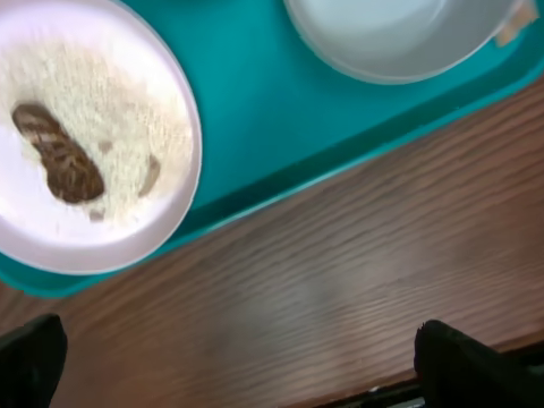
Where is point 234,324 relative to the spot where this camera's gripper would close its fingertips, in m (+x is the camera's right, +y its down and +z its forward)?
(-0.022, 0.063, 0.198)

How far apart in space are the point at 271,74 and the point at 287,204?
0.088 meters

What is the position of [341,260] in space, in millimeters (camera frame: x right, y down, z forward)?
(51, 41, 277)

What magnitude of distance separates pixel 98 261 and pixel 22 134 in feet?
0.317

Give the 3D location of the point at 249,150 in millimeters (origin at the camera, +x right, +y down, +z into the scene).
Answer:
(-15, -36, 248)

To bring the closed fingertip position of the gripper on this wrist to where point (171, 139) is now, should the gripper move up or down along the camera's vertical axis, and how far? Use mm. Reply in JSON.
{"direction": "up", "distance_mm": 76}

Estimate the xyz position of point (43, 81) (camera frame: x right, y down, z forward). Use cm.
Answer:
(-14.2, -7.7, 21.7)

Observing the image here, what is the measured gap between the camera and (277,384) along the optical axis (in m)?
0.312

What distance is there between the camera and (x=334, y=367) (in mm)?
307

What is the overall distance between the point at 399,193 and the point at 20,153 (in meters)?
0.262

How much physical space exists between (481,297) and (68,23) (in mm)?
340

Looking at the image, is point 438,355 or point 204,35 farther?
point 204,35

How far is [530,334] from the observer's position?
299 millimetres

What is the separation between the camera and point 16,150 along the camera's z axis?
0.236 meters

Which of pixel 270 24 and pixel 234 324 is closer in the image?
pixel 270 24

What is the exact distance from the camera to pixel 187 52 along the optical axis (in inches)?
8.96

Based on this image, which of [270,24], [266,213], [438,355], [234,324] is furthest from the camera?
[234,324]

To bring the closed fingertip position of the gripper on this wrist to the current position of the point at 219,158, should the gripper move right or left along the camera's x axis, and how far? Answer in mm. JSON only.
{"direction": "left", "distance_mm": 28}

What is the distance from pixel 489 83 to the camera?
0.772 feet

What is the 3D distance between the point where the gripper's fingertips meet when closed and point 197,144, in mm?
160

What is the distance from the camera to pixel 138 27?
0.212m

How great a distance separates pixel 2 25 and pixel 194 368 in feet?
0.917

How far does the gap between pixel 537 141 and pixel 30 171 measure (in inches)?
13.49

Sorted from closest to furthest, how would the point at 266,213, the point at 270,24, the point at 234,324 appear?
the point at 270,24, the point at 266,213, the point at 234,324

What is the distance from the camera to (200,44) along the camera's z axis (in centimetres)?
22.6

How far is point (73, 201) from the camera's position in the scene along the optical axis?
226 millimetres
